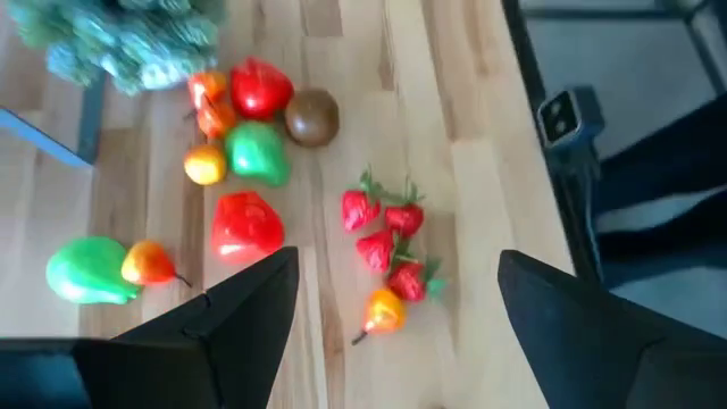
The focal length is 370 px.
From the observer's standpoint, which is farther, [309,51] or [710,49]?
[710,49]

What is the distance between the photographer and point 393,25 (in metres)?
0.378

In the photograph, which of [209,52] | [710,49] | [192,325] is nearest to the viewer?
[192,325]

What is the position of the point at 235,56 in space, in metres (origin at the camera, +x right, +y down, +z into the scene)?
(-0.122, -0.142, 0.344)

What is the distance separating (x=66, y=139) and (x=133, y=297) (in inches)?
5.77

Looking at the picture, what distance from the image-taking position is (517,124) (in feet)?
1.193

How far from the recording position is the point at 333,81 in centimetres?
35.0

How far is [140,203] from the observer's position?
0.295m

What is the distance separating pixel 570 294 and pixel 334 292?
0.235m

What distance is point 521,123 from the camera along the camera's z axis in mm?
365

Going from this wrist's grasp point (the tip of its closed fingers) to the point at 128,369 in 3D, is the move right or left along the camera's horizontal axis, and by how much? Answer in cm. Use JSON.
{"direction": "left", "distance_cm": 3.7}

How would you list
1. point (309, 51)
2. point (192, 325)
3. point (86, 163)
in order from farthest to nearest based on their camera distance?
point (309, 51) → point (86, 163) → point (192, 325)

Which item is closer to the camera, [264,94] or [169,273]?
[169,273]

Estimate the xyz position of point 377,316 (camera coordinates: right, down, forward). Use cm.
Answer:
(0.9, 8.0, 27.3)

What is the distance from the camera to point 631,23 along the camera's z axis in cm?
164.9

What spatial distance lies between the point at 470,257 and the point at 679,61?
6.438 feet

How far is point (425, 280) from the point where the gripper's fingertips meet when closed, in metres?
0.185

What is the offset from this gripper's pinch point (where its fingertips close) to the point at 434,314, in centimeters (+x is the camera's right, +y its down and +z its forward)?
(4.6, 6.8, 19.1)

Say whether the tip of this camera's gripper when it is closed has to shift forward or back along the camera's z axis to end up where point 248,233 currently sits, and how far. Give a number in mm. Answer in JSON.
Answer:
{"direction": "forward", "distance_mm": 166}

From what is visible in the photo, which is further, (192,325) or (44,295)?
(44,295)

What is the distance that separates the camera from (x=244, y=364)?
71 millimetres

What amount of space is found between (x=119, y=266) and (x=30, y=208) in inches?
3.57

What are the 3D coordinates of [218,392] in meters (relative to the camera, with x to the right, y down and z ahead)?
(-0.025, 0.031, 0.062)

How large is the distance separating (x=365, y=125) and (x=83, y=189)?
23.9 centimetres

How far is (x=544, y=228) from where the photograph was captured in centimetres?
33.5

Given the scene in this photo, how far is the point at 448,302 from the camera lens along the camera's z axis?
0.305m

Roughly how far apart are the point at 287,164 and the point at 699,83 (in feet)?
6.713
